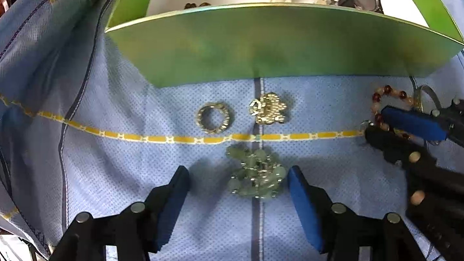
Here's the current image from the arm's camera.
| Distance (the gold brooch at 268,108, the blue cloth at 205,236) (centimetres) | 9.2 |
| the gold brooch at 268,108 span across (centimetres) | 2.6 |
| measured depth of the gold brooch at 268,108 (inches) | 5.0 |
